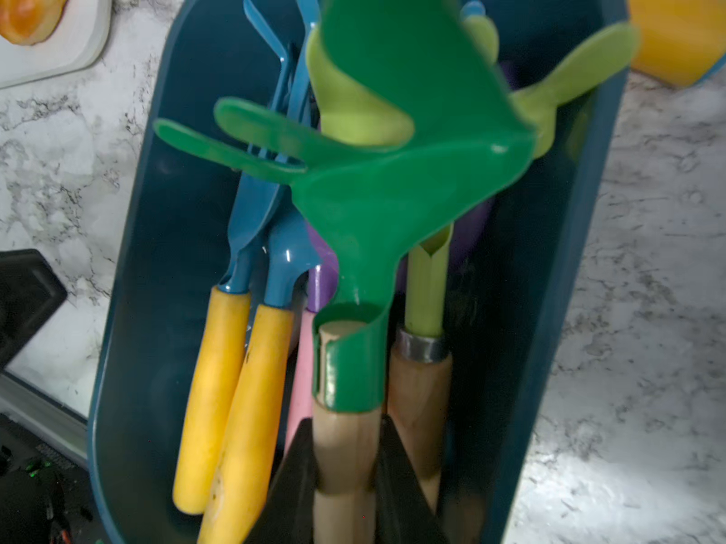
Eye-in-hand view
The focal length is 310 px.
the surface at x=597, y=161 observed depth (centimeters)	8.0
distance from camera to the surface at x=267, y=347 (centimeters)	13.0
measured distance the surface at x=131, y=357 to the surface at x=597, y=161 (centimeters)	18.1
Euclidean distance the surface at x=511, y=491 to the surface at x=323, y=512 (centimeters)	5.0
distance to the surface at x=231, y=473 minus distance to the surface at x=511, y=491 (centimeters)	3.9
